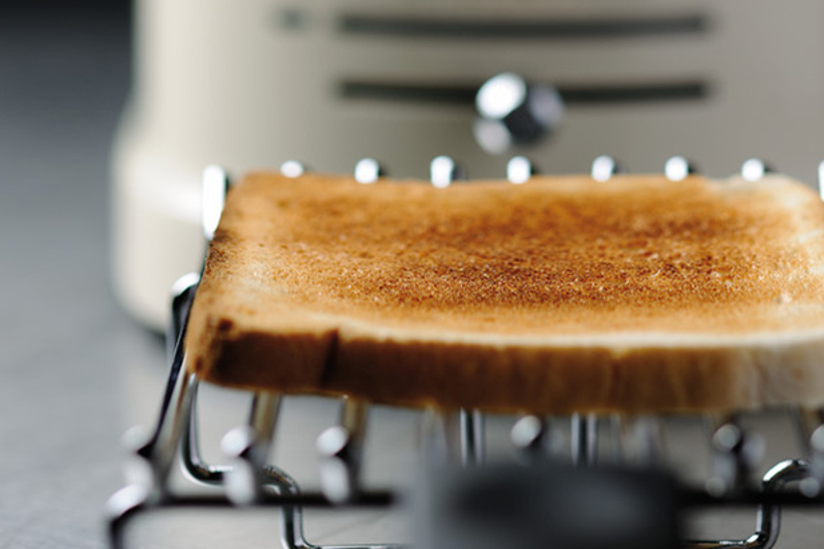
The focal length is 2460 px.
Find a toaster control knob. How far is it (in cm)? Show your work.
Location: (514, 112)
Opposite edges: (474, 124), (562, 100)
Size in pixels = sqrt((562 - 474)**2 + (124 - 100)**2) = 91 px
Physical size ~ 2.1 cm
Depth = focal length * physical size / size in pixels = 2460 * 2.1 / 91 = 56.8 cm
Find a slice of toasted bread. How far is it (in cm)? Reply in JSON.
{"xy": [538, 295], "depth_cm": 41.3}
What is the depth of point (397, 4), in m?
0.56
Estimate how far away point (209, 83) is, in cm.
57.8
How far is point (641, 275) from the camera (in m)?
0.42
